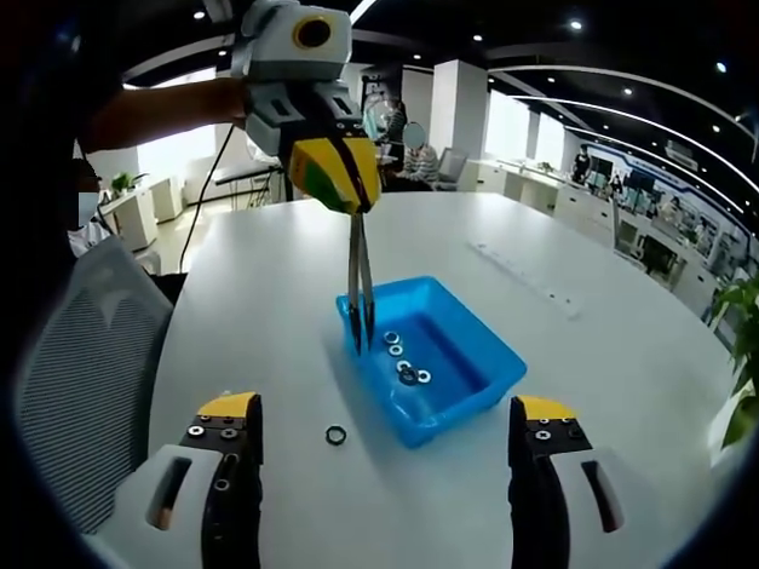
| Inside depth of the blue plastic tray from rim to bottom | 5 centimetres |
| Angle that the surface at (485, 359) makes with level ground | 81° |
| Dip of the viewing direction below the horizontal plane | 33° |
